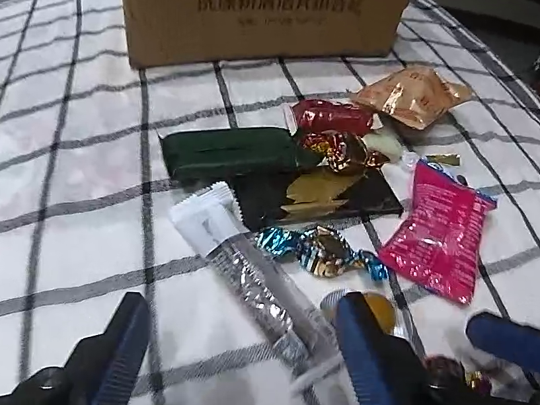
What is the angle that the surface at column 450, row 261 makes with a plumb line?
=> 54 deg
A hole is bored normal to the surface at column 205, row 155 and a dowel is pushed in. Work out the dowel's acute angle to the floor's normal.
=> 8 deg
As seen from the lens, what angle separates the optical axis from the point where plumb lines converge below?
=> 40 deg
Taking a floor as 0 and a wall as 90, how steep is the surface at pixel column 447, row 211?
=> 12 deg
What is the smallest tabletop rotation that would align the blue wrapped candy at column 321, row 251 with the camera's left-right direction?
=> 14 deg
